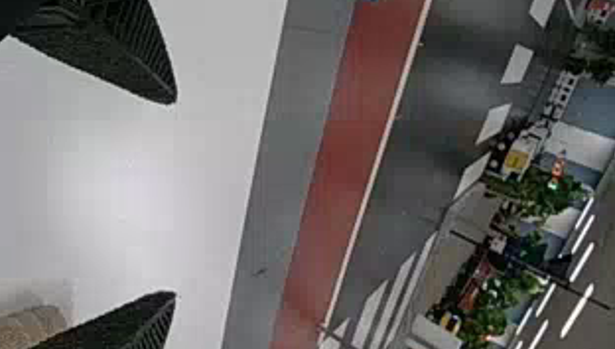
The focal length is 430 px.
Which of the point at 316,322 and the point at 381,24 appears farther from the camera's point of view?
the point at 316,322

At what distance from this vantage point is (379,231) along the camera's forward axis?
3.91 m

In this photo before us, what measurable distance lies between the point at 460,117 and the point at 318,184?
2.95m

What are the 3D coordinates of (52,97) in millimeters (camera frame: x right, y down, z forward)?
(-145, -44, 256)

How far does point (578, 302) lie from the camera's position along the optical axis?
294.18 inches

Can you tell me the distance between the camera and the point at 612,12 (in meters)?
11.77

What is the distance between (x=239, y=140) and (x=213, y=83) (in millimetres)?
68

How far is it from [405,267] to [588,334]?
10.961 feet

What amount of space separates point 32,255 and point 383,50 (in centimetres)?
238.1

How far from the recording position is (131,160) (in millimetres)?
316

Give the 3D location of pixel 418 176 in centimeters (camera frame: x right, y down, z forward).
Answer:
(114.4, 2.1, 430.9)

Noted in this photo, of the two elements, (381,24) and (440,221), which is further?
(440,221)

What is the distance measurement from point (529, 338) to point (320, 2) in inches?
443.01

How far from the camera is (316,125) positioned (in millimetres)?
2162

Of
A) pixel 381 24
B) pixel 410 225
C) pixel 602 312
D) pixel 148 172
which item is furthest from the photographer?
pixel 602 312

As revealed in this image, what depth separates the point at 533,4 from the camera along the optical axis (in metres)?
5.63

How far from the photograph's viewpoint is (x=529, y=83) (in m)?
8.42

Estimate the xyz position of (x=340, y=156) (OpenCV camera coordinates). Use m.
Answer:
(0.198, -0.104, 2.550)

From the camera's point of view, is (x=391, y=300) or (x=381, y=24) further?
(x=391, y=300)

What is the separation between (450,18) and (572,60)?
1195.8 centimetres

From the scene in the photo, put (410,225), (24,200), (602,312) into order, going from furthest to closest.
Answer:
(602,312) > (410,225) > (24,200)

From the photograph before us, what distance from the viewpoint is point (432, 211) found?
5665 millimetres

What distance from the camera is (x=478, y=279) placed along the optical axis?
11951 millimetres
